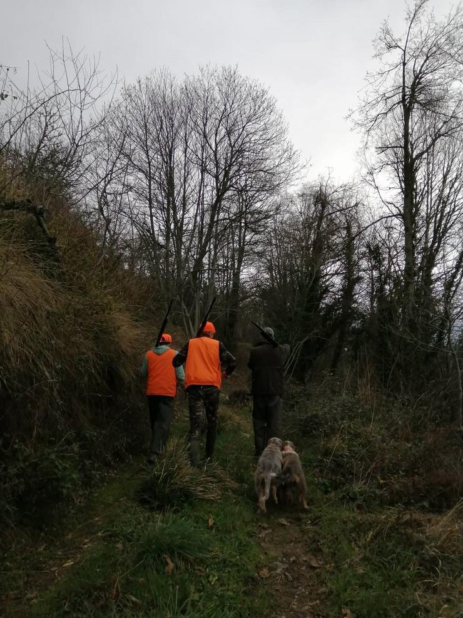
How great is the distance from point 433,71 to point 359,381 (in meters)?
10.5

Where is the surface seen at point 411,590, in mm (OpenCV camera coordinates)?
(1451, 2271, 3506)

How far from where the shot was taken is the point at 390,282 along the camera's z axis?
15.4 meters

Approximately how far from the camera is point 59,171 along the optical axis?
7543 mm

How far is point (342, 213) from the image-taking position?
813 inches

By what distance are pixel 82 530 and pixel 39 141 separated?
5.78 meters

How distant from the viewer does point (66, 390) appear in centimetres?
540

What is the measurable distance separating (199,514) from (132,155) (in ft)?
40.5

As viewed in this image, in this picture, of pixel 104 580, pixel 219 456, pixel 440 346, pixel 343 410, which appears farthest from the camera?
pixel 440 346

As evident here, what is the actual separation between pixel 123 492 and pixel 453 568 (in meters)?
3.46

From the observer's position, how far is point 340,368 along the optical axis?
19328mm

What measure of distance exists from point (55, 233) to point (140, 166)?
27.8 feet

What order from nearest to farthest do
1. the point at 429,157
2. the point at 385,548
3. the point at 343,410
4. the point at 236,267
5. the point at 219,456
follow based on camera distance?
the point at 385,548 → the point at 219,456 → the point at 343,410 → the point at 429,157 → the point at 236,267

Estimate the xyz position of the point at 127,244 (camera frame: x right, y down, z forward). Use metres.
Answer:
(-2.50, -1.56, 10.51)

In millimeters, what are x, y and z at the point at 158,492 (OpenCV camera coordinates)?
(-796, 2002, 4746)

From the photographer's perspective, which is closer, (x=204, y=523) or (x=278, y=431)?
(x=204, y=523)

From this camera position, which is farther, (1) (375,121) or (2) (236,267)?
(2) (236,267)

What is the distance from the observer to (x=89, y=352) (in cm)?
596

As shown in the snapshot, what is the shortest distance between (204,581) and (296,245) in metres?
16.5

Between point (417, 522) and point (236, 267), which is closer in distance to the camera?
point (417, 522)

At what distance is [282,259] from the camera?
1955 cm

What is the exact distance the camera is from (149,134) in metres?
14.4

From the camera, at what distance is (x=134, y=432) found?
669 centimetres
